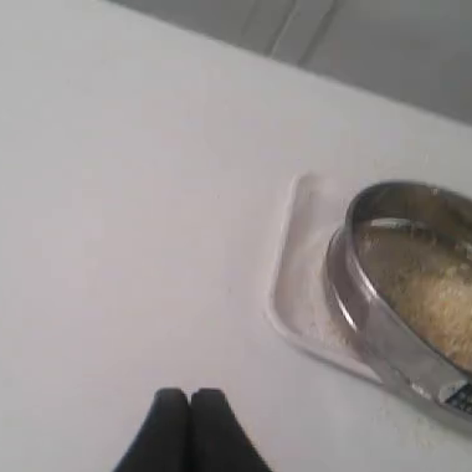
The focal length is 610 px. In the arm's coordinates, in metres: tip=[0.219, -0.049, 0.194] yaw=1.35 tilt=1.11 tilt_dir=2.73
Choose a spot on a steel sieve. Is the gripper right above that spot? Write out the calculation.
Steel sieve: at (455, 304)
Going straight down, the gripper lands: below the image
Error right in the image ≈ 0.278 m
Error up in the image ≈ 0.225 m
Image right, in the arm's axes = (cos(yaw), sin(yaw)) = (cos(1.35), sin(1.35)) = (0.219, 0.976)
Image up, in the arm's axes = (-sin(yaw), cos(yaw)) = (-0.976, 0.219)
Move = error right · image right + error up · image up = 0.278 · (0.219, 0.976) + 0.225 · (-0.976, 0.219) = (-0.159, 0.321) m
Goal = tip + move = (0.219, -0.049) + (-0.159, 0.321) = (0.060, 0.272) m
Length of the move = √((-0.159)² + 0.321²) = 0.358 m
Lined up (within 0.02 m)? 0.358 ≥ 0.02, so no
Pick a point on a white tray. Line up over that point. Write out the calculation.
White tray: at (292, 266)
Going straight down, the gripper lands: below the image
Error right in the image ≈ 0.164 m
Error up in the image ≈ 0.251 m
Image right, in the arm's axes = (cos(yaw), sin(yaw)) = (cos(1.35), sin(1.35)) = (0.219, 0.976)
Image up, in the arm's axes = (-sin(yaw), cos(yaw)) = (-0.976, 0.219)
Move = error right · image right + error up · image up = 0.164 · (0.219, 0.976) + 0.251 · (-0.976, 0.219) = (-0.209, 0.215) m
Goal = tip + move = (0.219, -0.049) + (-0.209, 0.215) = (0.010, 0.166) m
Length of the move = √((-0.209)² + 0.215²) = 0.300 m
Lined up before the move (within 0.02 m)? 0.300 ≥ 0.02, so no
